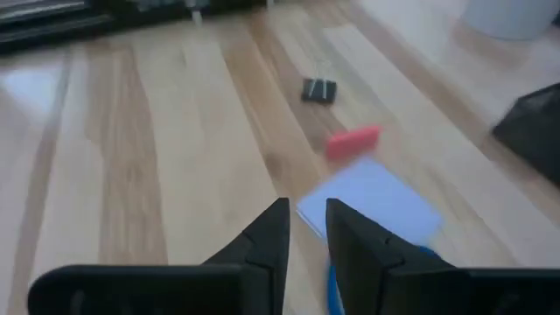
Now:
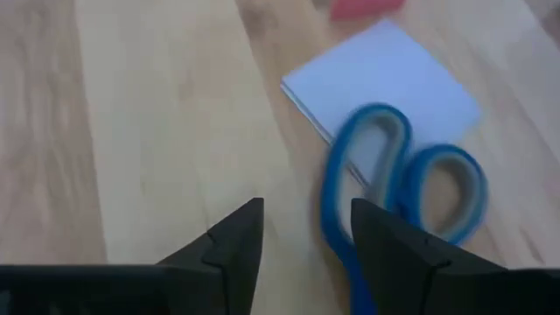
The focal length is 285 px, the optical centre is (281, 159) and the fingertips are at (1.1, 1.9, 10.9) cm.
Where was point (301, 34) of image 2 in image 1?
[306, 172]
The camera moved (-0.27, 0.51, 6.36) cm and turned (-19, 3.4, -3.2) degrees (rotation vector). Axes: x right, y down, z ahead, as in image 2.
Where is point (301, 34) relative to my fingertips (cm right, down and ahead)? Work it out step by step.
In image 1: (306, 172)
Lens distortion: small
With the camera's turn undone = (306, 172) rotated by (19, -3.4, 3.2) degrees = (291, 76)
Parallax in y = 76 - 34 = 42 px
Pixels from centre = 76 - 159 = -83 px
Depth = (focal length · move down - pixels from centre · move ahead) / parallax = (285 · 0.51 - (-83) · 6.36) / 42 = (145.35 - (-527.88)) / 42 = 673.23 / 42 = 16.0 cm
Right of the camera = (x - centre x) · depth / focal length = (301 - 281) · 16.0 / 285 = 1.1 cm
Down from the camera = (y - centre y) · depth / focal length = (34 - 159) · 16.0 / 285 = -7.0 cm
Offset = (right, down, depth) - fingertips = (1.1, -7.0, 16.0) - (1.1, 1.9, 10.9) = (0.0, -8.9, 5.1) cm
Between the fingers? no
